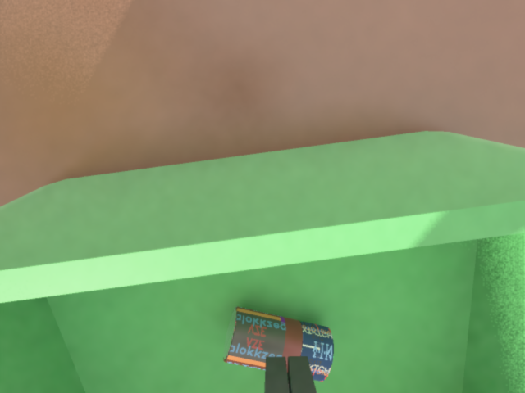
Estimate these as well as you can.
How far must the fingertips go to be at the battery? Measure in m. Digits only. 0.019
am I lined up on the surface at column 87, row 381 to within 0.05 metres No
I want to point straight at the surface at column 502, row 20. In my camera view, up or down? up
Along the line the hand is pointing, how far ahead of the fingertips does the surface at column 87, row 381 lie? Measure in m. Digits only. 0.039
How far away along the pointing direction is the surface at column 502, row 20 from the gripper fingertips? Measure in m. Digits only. 0.042
